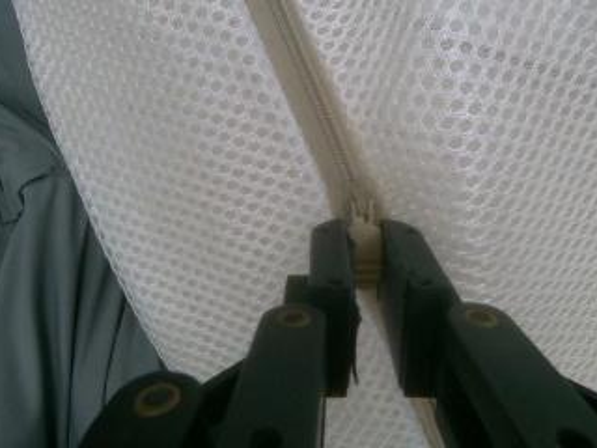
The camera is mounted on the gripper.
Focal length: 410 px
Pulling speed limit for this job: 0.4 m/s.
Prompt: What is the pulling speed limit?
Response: The pulling speed limit is 0.4 m/s.

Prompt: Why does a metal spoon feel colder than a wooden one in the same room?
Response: Metal conducts heat away from your hand faster than wood does.

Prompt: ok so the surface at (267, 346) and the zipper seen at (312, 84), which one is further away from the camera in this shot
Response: the zipper seen at (312, 84)

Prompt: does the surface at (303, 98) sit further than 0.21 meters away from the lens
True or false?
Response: false

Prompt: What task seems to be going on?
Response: The gripper seems to be holding a zipper pull to open or close the zipper.

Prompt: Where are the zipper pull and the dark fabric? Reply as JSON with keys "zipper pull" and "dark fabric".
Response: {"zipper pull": "between the gripper's jaws", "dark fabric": "next to the white mesh"}

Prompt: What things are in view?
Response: A white mesh fabric item with a beige zipper, a dark gripper, and some dark grey-green fabric are in view.

